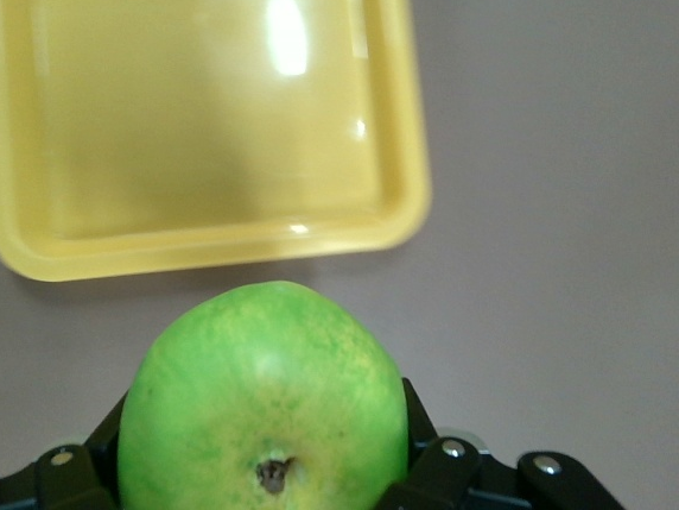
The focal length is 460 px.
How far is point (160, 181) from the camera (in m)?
0.30
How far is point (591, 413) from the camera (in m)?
0.32
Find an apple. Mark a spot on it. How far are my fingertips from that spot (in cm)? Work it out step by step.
Where the fingertips would meet: at (271, 394), depth ≈ 16.4 cm
Apple: at (266, 400), depth ≈ 10.3 cm
Forward = object depth − fingertip depth = 10.3 − 16.4 = -6.1 cm
Right of the fingertips ≈ 0.3 cm
Down from the fingertips ≈ -2.1 cm
Total distance = √(forward² + right² + down²) = √((-6.1)² + 0.3² + (-2.1)²) = 6.5 cm
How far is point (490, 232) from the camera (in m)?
0.32
